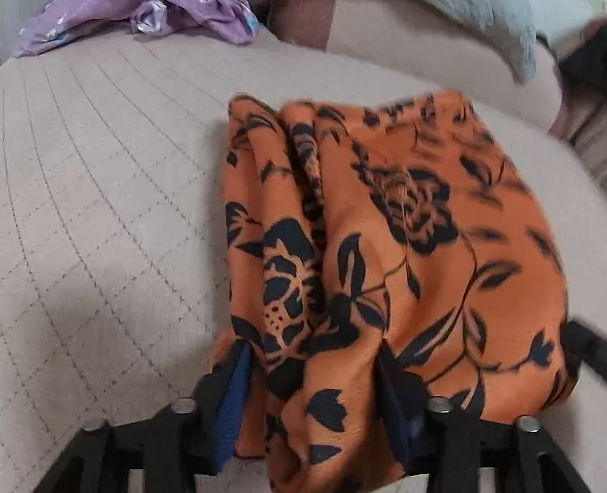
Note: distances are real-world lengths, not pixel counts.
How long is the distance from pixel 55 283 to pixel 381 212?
0.175 m

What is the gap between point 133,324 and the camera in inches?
5.26

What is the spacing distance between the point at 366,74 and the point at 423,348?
16.72 inches

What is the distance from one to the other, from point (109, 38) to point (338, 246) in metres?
0.480

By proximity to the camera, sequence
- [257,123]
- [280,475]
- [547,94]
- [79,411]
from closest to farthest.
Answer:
1. [280,475]
2. [79,411]
3. [257,123]
4. [547,94]

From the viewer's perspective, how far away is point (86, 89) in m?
0.245

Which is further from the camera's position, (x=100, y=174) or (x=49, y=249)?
(x=100, y=174)

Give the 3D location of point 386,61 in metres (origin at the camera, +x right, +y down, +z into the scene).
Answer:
(0.148, -0.340, 0.480)

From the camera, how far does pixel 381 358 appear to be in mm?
91

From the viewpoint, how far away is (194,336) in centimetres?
13.9

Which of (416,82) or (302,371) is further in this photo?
(416,82)

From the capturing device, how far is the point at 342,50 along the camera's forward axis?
0.465 metres

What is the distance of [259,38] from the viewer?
405 millimetres

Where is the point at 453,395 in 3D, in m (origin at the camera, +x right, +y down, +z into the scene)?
(0.058, 0.057, 0.100)

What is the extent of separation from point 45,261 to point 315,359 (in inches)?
6.51

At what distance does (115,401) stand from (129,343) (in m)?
0.030

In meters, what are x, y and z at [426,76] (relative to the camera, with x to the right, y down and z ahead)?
(0.232, -0.331, 0.501)

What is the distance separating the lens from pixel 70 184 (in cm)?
17.3

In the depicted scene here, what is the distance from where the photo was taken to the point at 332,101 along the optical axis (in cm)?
31.4

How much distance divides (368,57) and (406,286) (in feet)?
1.665

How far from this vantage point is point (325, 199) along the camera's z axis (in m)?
0.133

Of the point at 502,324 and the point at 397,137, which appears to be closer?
the point at 502,324

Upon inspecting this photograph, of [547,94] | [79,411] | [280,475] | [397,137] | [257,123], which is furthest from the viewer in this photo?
[547,94]
